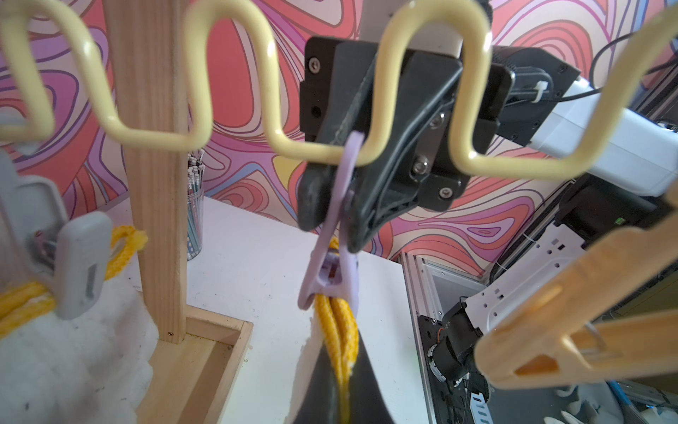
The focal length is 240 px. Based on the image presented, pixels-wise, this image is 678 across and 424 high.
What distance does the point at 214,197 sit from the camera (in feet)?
2.296

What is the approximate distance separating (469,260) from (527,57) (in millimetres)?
667

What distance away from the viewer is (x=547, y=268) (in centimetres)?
32.7

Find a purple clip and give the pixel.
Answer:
(332, 264)

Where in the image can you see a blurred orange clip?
[572, 323]

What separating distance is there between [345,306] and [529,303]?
7.0 cm

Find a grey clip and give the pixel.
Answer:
[73, 249]

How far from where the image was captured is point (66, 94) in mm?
398

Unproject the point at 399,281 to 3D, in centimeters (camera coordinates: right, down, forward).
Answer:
(15.6, 18.3, 63.1)

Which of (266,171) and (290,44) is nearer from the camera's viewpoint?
(290,44)

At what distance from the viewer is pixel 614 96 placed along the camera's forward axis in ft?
0.208

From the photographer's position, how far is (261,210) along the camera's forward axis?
2.323 feet

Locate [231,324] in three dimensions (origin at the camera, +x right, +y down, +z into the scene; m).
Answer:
(-0.167, 0.165, 0.360)

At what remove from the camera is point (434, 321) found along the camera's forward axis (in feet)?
1.810

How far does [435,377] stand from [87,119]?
798 mm

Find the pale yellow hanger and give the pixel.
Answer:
(322, 156)

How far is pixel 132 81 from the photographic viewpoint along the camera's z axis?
17.4 cm

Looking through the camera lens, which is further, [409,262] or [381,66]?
[409,262]

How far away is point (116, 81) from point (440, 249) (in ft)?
2.466

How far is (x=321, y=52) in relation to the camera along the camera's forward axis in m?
0.119

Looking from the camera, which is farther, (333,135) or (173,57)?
(173,57)
